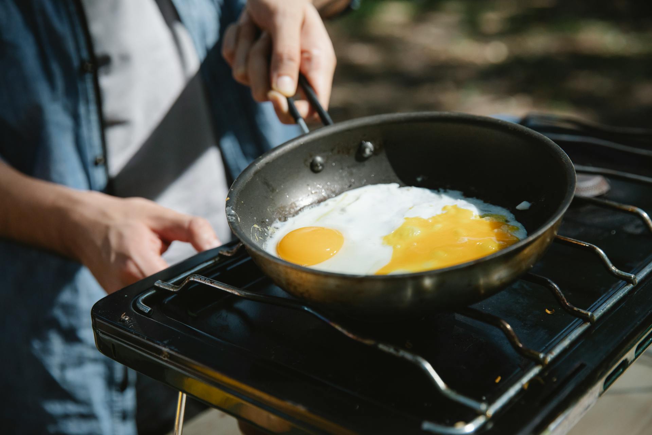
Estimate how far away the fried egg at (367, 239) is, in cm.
72.5
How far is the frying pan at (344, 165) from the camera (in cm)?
74.7
